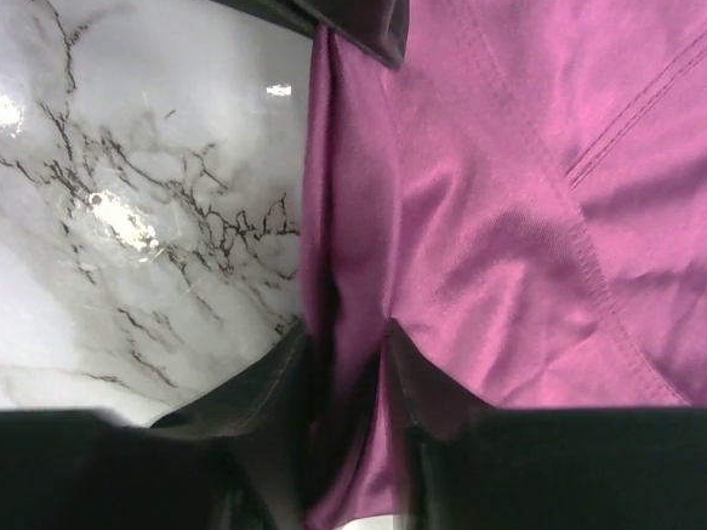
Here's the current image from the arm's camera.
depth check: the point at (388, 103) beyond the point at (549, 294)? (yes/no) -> no
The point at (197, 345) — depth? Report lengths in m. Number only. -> 0.148
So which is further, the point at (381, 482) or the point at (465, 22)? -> point at (381, 482)
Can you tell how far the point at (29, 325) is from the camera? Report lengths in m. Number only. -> 0.138
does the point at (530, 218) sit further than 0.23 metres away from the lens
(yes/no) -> no
